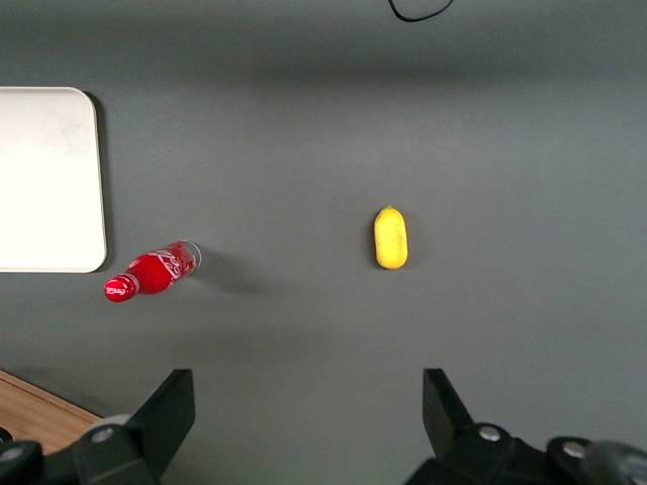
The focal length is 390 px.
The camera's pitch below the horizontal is 82°.
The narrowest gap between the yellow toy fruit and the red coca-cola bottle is 25.4 centimeters.
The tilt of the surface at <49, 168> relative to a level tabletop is 0°.
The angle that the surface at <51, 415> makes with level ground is 77°.
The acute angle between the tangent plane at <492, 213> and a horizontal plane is 0°.
